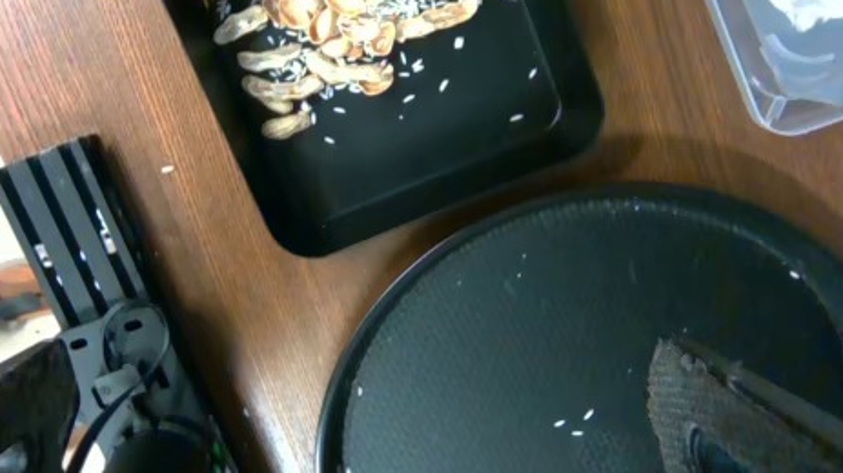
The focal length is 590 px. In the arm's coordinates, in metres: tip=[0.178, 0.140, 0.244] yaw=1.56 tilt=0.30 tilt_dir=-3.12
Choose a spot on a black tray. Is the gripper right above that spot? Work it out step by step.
Black tray: at (339, 190)
Where the gripper would land: (369, 153)
Offset right in the image ≈ -0.018 m
Offset up in the image ≈ -0.022 m
Image right, in the arm's axes = (cos(yaw), sin(yaw)) = (cos(1.56), sin(1.56)) = (0.011, 1.000)
Image up, in the arm's axes = (-sin(yaw), cos(yaw)) = (-1.000, 0.011)
Move = offset right × image right + offset up × image up = -0.018 × (0.011, 1.000) + (-0.022) × (-1.000, 0.011) = (0.022, -0.018) m
New position = tip + move = (0.178, 0.140) + (0.022, -0.018) = (0.200, 0.122) m
Length of the move = √(0.022² + (-0.018)²) = 0.028 m
Lined up (within 0.02 m)? 0.028 ≥ 0.02, so no
